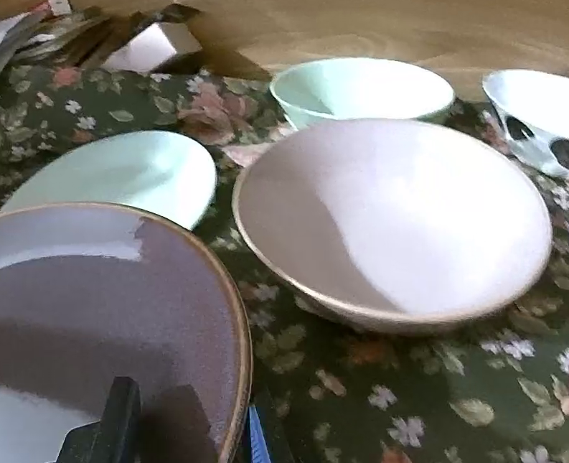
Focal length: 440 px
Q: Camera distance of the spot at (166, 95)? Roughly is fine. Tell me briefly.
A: 0.34 m or so.
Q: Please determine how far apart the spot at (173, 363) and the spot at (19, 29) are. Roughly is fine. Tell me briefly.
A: About 0.34 m apart.
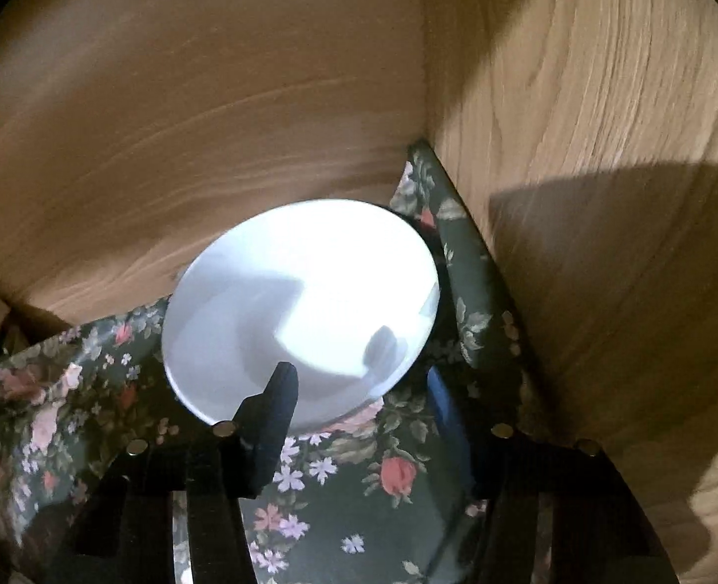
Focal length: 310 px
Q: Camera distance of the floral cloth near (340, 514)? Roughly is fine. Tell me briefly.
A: 0.11 m or so.
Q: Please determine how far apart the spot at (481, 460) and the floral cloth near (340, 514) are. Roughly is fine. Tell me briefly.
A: About 0.08 m apart.
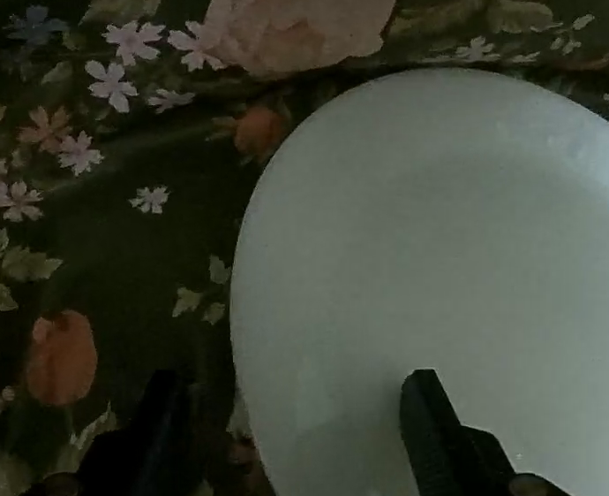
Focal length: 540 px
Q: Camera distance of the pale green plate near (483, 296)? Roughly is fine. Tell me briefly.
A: 0.14 m or so.
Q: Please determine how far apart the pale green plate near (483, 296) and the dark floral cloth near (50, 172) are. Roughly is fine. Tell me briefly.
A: About 0.13 m apart.
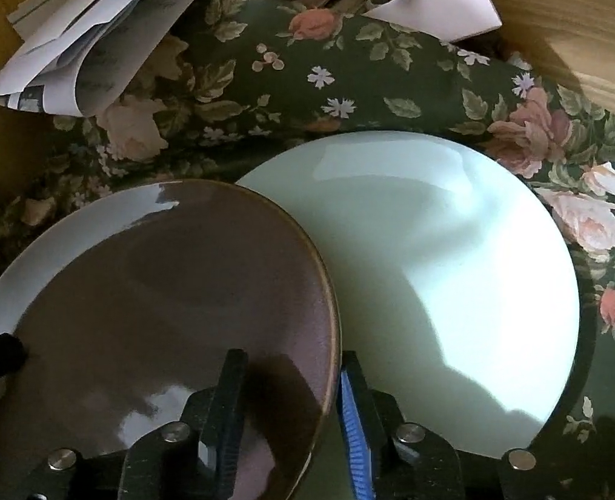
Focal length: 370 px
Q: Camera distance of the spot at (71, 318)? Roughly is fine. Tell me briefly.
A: 0.16 m or so.
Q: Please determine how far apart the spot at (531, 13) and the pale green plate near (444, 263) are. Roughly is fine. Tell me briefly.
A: About 0.18 m apart.
